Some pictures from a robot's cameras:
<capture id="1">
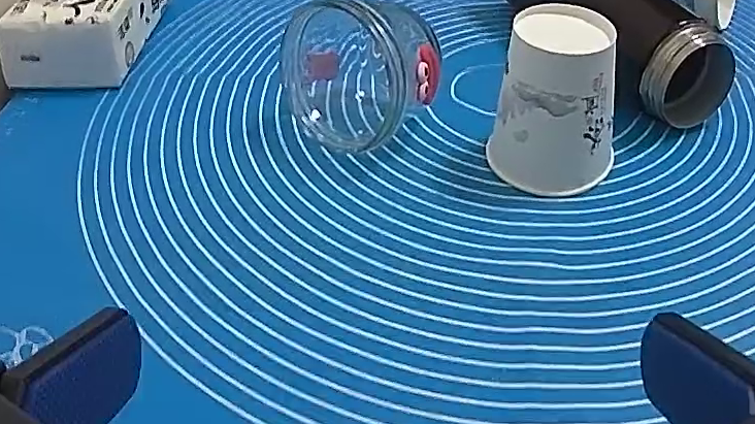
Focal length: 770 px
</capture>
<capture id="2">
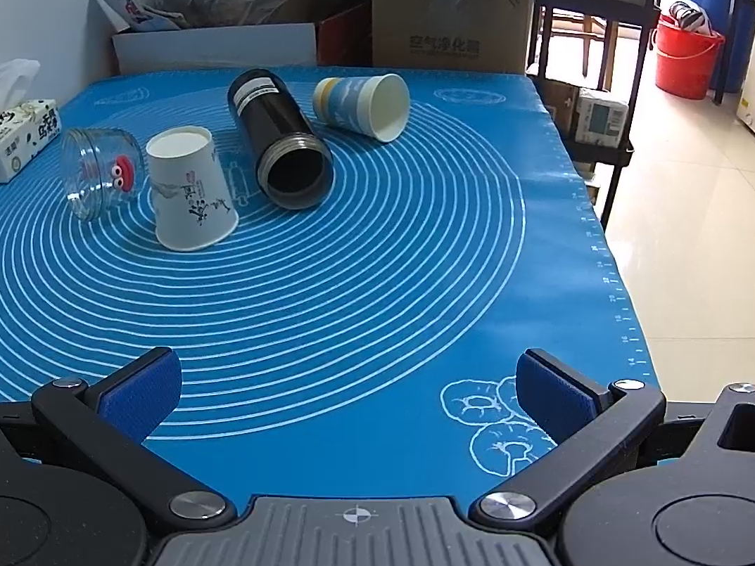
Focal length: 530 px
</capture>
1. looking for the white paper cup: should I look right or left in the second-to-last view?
right
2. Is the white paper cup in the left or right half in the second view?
left
